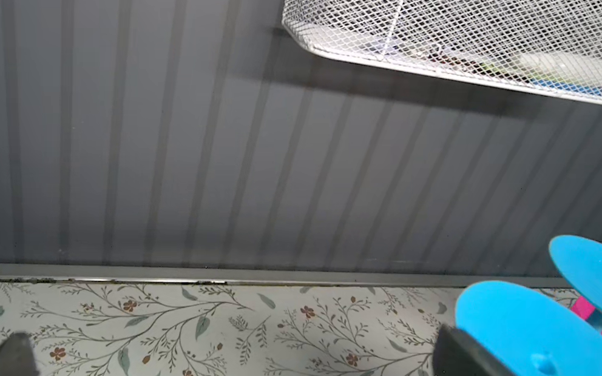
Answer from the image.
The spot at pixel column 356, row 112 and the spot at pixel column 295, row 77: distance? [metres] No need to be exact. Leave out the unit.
0.10
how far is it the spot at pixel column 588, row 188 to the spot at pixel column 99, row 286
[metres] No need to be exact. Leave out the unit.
0.77
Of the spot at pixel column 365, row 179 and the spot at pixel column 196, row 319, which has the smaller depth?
spot at pixel column 196, row 319
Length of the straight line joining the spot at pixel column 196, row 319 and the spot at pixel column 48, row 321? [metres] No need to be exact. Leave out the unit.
0.17
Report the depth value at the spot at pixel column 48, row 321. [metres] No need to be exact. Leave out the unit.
0.46
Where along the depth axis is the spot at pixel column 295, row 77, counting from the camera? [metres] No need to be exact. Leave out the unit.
0.49
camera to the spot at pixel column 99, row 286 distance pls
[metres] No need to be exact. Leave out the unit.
0.52
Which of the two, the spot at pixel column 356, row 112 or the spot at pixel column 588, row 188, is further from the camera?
spot at pixel column 588, row 188
